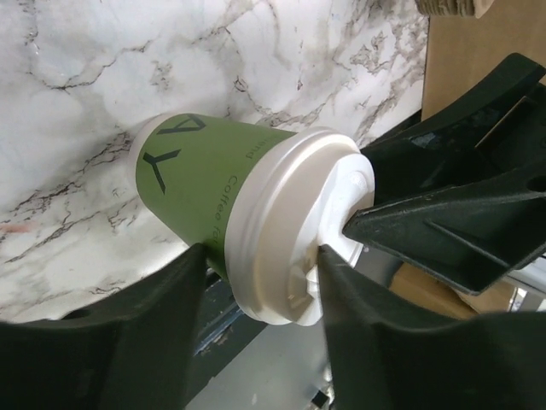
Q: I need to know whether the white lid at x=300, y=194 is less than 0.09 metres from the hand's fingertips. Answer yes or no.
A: yes
